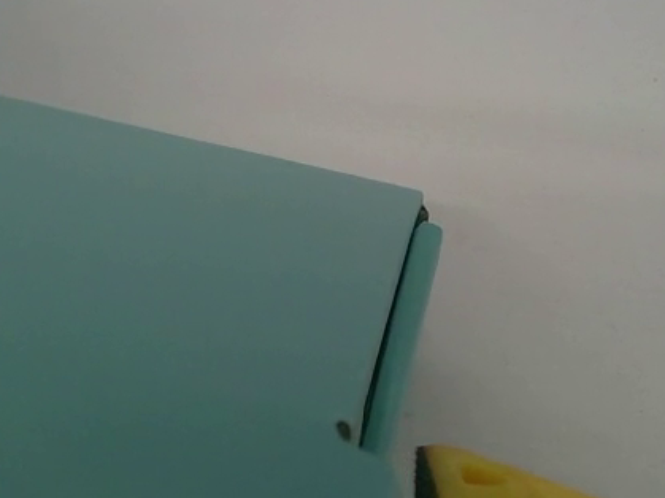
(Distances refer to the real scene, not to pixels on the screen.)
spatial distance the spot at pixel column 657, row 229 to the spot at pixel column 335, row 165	10.2 cm
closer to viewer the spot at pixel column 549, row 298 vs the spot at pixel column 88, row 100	the spot at pixel column 549, row 298
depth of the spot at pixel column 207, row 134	20.6 cm
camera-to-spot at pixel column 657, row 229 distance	18.6 cm
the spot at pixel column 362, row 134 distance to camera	20.7 cm
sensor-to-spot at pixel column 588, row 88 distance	22.3 cm
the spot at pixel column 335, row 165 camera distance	19.8 cm
